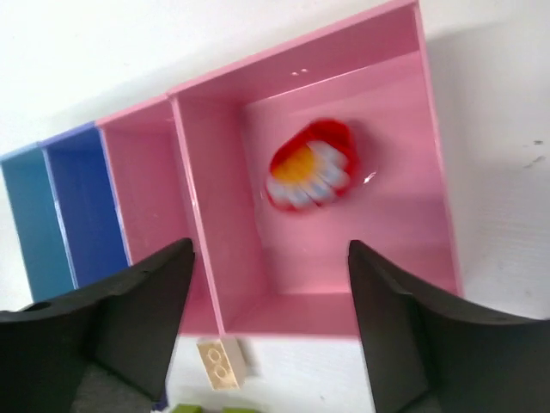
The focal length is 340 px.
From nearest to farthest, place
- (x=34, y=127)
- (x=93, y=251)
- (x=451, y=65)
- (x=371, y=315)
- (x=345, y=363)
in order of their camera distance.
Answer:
(x=371, y=315)
(x=451, y=65)
(x=345, y=363)
(x=93, y=251)
(x=34, y=127)

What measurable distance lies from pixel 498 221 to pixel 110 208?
12.74 inches

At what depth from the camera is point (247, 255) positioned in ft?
0.857

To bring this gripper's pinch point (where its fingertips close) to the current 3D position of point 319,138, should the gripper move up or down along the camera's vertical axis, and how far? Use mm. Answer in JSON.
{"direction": "up", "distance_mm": 60}

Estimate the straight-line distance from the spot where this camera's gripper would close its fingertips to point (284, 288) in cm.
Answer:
13.9

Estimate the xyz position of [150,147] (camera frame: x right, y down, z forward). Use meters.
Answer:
(-0.111, -0.048, 0.284)

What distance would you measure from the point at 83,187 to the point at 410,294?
12.12 inches

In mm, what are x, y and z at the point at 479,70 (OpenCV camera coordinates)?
(119, -81, 202)

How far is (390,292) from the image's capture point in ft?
0.291

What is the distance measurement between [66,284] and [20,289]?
18.6 cm

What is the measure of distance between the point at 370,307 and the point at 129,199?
213 millimetres

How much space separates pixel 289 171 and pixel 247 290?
3.91 inches

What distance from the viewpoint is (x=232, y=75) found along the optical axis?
0.647 ft

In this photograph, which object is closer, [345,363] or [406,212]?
[406,212]

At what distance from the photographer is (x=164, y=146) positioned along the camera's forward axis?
29.8 cm

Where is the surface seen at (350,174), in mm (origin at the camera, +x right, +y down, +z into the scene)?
(42, -18, 209)

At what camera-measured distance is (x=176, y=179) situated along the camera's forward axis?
0.306 meters

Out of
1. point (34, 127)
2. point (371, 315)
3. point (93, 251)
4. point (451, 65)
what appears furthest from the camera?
point (34, 127)

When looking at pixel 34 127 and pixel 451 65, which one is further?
pixel 34 127

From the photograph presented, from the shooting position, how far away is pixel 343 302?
23.8cm

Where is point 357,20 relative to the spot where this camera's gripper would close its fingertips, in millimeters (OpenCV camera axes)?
(41, -105, 8)

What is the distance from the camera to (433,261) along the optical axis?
225 millimetres

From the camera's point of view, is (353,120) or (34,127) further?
(34,127)

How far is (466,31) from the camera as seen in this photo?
7.95 inches

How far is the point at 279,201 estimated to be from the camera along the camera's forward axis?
0.224 m

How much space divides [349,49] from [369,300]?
0.471 feet

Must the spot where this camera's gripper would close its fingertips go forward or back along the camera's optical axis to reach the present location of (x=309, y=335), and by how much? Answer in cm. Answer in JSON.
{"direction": "forward", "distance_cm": 4.7}
